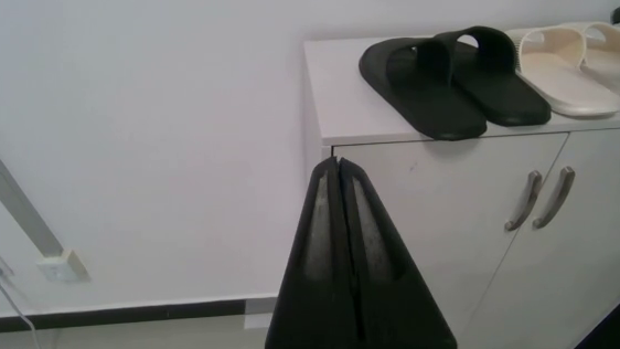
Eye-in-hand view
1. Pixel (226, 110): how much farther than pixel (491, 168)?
About 0.208 m
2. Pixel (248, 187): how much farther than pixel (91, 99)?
About 0.123 m
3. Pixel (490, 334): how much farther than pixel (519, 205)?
About 0.195 m
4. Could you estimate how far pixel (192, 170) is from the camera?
About 0.606 m
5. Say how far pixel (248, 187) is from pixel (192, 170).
About 0.099 m
